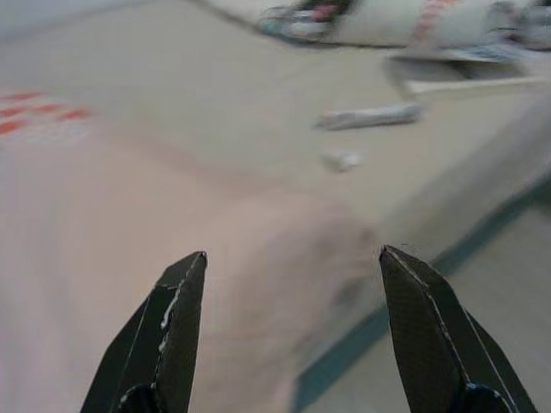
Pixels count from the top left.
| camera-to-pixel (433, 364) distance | 8.0 centimetres |
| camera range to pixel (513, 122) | 59.5 centimetres |
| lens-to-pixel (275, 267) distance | 28.7 centimetres |
